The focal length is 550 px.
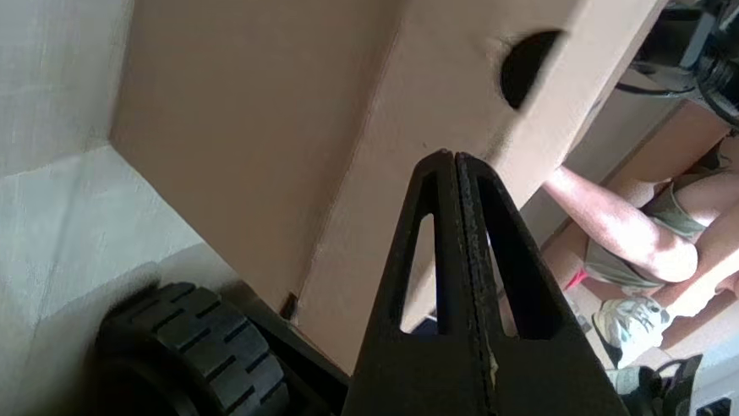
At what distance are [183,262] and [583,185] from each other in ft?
2.918

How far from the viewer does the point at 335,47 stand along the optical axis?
181 mm

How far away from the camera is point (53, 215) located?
0.926ft

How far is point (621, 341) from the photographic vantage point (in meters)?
1.139

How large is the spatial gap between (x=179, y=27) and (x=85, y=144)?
85mm

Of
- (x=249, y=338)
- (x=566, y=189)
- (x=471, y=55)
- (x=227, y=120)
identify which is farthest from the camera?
(x=566, y=189)

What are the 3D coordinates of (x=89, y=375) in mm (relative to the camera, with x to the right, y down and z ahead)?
(-220, 132, 449)

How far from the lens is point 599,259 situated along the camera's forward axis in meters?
1.302

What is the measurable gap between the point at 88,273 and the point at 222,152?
0.573 ft

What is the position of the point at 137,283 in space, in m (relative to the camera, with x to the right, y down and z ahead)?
(-0.167, 0.054, 0.409)

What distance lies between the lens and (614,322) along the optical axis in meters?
1.176

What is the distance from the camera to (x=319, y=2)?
17.9 centimetres

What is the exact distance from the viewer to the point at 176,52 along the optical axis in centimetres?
22.5

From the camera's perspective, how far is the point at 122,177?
12.05 inches

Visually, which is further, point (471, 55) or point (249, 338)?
point (249, 338)

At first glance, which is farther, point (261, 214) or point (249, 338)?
point (249, 338)

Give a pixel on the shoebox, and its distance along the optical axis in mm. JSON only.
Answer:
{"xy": [270, 52], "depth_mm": 197}

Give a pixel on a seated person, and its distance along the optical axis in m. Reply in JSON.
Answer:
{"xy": [676, 238], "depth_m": 1.109}

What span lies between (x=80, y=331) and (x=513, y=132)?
1.142 ft
